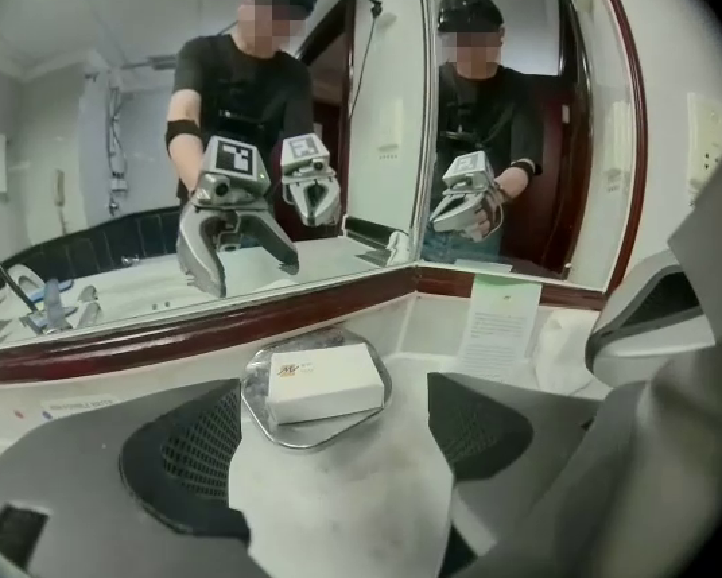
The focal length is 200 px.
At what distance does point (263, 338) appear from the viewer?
0.147 metres

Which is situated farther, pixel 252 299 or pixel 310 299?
pixel 310 299

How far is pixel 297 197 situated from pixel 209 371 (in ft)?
0.987

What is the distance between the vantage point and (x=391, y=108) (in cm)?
48.6

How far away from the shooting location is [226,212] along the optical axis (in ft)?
0.676

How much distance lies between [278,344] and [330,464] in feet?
0.405

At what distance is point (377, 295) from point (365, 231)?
1.786 ft

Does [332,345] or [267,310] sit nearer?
[267,310]

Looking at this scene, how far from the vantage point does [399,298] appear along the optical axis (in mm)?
231

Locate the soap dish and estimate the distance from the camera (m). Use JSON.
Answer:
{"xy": [297, 437], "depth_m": 0.105}

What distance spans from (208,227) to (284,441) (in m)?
0.226

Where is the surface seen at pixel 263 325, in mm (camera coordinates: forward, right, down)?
(144, -75, 29)

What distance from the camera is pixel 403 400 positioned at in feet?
0.739

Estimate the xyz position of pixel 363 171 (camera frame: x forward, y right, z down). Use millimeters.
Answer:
(661, 15, -418)

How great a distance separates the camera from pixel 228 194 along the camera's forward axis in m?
0.202

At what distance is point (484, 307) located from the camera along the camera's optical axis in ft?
0.699

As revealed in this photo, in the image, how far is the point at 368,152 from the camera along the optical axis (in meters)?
0.617
